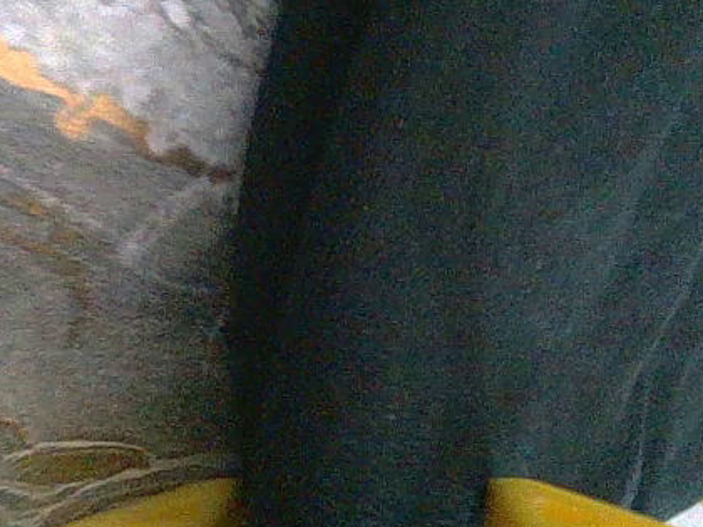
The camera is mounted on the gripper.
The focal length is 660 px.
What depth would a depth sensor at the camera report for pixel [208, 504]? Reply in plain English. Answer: Roughly 8.0 cm from the viewpoint.
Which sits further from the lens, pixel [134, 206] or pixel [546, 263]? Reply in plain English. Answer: Pixel [546, 263], by depth.
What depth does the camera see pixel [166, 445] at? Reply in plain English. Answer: About 8.1 cm from the camera.
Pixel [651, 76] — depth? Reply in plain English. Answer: 10.3 cm or so.
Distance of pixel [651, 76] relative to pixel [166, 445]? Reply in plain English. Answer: The distance is about 9.0 cm.
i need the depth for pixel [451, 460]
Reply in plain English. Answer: Estimated at 9.2 cm.
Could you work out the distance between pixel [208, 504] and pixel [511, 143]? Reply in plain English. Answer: Somewhere around 5.9 cm.
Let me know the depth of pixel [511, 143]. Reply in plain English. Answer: That's 8.5 cm.
